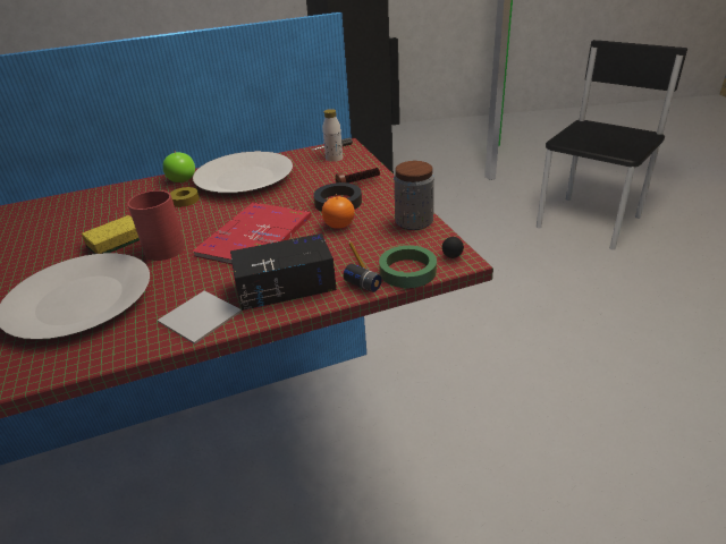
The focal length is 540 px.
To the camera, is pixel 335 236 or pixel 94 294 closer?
pixel 94 294

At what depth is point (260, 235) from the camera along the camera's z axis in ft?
3.572

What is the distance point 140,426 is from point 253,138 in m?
1.093

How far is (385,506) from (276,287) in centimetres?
97.3

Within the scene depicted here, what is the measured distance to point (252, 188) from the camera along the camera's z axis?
1289 millimetres

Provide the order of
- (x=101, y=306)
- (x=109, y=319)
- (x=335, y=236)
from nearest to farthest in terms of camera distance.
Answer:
(x=109, y=319), (x=101, y=306), (x=335, y=236)

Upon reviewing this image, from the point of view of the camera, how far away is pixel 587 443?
171.8 cm

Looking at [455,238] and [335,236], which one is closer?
[455,238]

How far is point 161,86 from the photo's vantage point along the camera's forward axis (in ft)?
4.480

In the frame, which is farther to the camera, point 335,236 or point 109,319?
point 335,236

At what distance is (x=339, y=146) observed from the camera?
1396 millimetres

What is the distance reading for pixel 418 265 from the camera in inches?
38.84

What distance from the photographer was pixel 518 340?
2.132 m

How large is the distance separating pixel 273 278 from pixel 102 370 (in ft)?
0.952

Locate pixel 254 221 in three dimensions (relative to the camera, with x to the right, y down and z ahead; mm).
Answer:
(-229, -106, 1138)

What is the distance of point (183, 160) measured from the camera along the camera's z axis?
1317 mm

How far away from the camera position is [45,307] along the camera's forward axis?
94.0 centimetres

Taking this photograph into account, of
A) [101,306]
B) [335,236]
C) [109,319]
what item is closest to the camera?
[109,319]

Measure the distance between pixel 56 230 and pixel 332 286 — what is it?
2.234 feet

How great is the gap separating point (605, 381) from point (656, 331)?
38.5 centimetres

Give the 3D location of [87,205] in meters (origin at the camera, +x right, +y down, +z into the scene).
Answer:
(-0.652, -0.157, 1.279)

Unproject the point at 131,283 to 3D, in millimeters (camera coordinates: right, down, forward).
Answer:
(-420, 22, 976)

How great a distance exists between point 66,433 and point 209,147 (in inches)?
43.36
